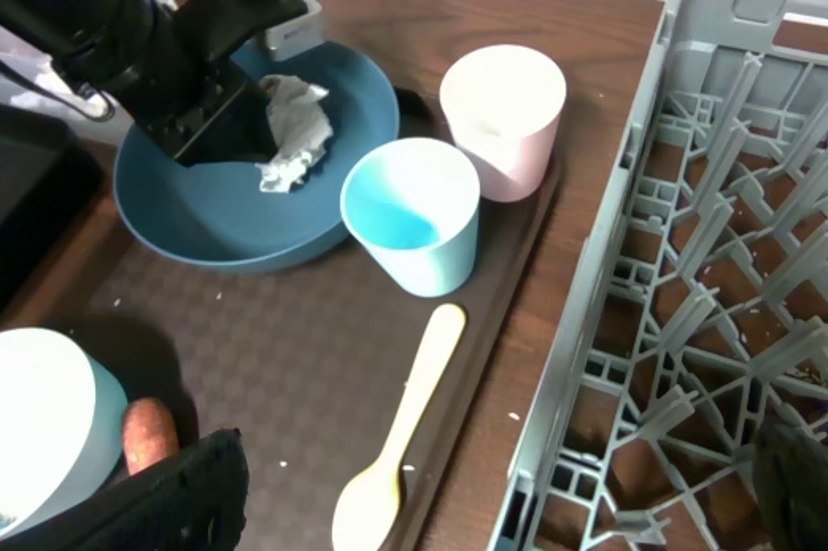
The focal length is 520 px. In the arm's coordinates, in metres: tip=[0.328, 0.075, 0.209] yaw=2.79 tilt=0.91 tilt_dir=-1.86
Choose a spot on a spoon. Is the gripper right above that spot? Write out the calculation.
Spoon: pixel (369, 499)
Going straight down, the gripper lands at: (513, 513)
Gap right in the picture ≈ -0.085 m
Gap up in the picture ≈ 0.011 m
Picture right, in the arm's axes = (cos(yaw), sin(yaw)) = (cos(2.79), sin(2.79)) = (-0.939, 0.344)
Picture up, in the arm's axes = (-sin(yaw), cos(yaw)) = (-0.344, -0.939)
Move = gap right × picture right + gap up × picture up = -0.085 × (-0.939, 0.344) + 0.011 × (-0.344, -0.939) = (0.076, -0.040) m
Target = tip + move = (0.328, 0.075) + (0.076, -0.040) = (0.404, 0.035) m
Distance to move = √(0.076² + (-0.040)²) = 0.086 m
Lined up (within 0.02 m)? 0.086 ≥ 0.02, so no
